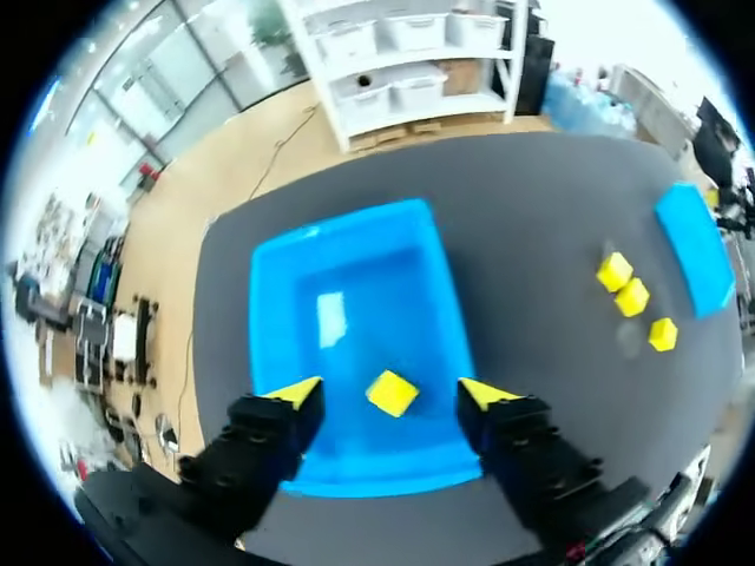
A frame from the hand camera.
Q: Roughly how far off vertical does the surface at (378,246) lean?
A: ~4°
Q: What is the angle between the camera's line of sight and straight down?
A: ~23°
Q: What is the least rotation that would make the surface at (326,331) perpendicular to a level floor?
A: ~90°
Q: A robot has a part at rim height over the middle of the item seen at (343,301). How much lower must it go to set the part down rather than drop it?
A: ~6.9 cm
